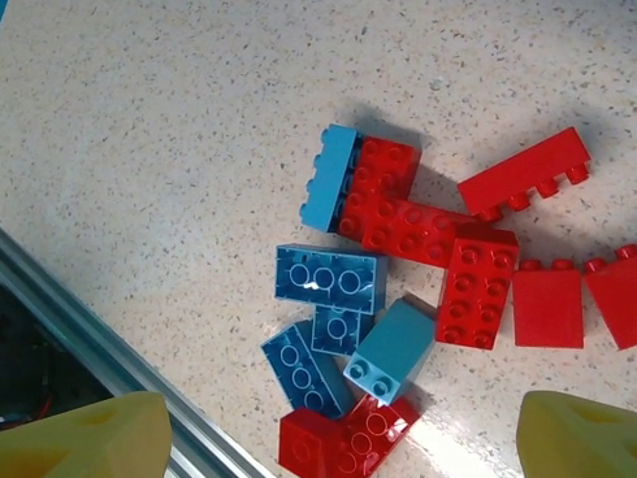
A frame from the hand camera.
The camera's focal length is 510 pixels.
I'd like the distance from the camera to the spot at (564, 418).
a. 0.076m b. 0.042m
a. 0.076m
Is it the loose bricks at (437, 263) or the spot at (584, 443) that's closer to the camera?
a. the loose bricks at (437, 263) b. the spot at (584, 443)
b. the spot at (584, 443)
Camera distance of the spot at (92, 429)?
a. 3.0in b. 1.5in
a. 3.0in
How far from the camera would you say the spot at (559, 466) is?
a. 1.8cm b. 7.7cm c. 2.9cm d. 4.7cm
b. 7.7cm
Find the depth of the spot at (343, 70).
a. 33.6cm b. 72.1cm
a. 33.6cm
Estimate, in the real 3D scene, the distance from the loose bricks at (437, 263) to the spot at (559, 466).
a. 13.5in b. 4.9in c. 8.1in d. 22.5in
c. 8.1in
